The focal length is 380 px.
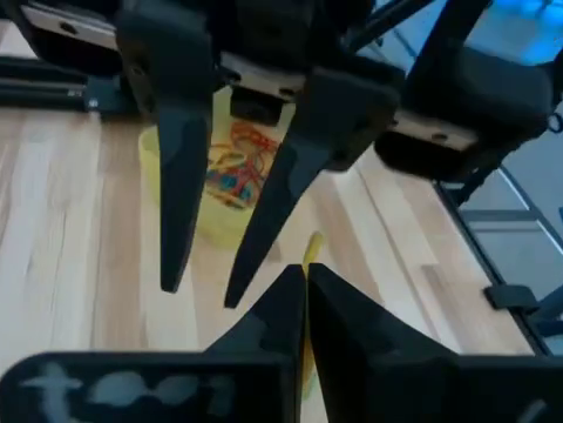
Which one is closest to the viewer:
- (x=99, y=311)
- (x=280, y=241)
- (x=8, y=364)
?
(x=8, y=364)

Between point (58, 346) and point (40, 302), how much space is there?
0.04 metres

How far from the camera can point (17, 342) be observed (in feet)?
0.87

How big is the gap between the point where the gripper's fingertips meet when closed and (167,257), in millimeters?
43

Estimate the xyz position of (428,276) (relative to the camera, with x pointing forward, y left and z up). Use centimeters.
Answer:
(40.4, -15.6, -6.9)

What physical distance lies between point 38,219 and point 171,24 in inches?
11.83

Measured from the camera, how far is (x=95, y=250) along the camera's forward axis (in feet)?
1.08

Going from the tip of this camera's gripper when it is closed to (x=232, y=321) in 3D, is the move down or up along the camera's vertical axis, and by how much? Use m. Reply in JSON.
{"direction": "down", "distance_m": 0.072}

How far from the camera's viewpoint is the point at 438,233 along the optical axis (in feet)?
1.49

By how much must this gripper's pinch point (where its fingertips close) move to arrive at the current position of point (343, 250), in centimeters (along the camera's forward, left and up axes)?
(28.9, -5.6, -2.1)

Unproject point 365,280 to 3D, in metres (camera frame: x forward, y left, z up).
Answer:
(0.380, -0.083, -0.069)

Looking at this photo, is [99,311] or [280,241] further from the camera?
[280,241]

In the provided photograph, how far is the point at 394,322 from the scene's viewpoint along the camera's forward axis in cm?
7.1

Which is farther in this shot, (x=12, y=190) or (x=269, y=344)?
(x=12, y=190)

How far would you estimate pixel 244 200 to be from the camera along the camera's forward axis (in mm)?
395

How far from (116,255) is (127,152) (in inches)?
5.30

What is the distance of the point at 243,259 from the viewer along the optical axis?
11.5 centimetres

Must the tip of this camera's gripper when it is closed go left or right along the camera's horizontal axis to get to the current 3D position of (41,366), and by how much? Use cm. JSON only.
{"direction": "left", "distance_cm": 3.0}

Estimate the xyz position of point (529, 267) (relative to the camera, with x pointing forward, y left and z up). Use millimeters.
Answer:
(1542, -1005, -226)

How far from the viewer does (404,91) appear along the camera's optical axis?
13.7cm

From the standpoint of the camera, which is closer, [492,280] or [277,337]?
[277,337]

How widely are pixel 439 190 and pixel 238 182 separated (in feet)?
0.90

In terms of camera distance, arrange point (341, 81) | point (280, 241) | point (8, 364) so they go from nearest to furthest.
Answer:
point (341, 81)
point (8, 364)
point (280, 241)

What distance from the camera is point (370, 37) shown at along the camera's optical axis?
1.474ft

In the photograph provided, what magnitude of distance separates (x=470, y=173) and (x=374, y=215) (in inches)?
11.45

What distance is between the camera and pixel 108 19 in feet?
0.43
